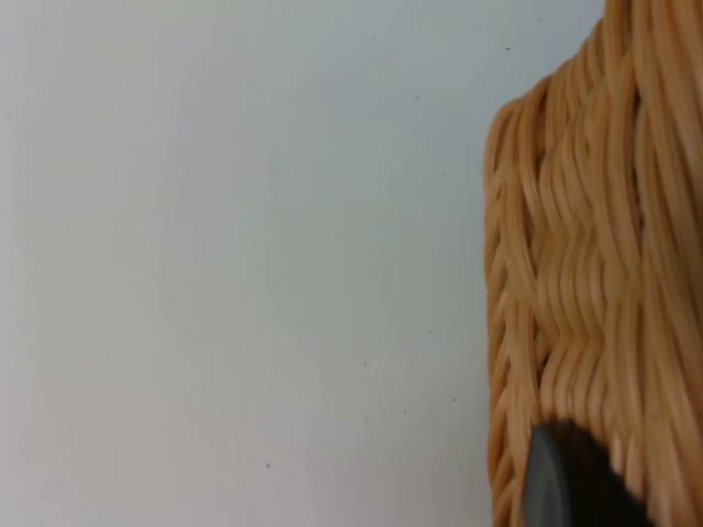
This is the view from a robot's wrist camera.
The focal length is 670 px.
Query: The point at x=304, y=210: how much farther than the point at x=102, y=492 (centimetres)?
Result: About 3.6 centimeters further away.
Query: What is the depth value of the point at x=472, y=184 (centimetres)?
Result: Approximately 25.6 centimeters.
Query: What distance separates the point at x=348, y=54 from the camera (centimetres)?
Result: Depth: 24.1 centimeters.
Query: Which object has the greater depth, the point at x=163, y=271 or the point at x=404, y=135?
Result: The farther one is the point at x=404, y=135.
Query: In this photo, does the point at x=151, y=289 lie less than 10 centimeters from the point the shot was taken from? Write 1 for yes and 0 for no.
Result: 0
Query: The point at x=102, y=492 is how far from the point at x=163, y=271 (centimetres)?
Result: approx 6.5 centimeters
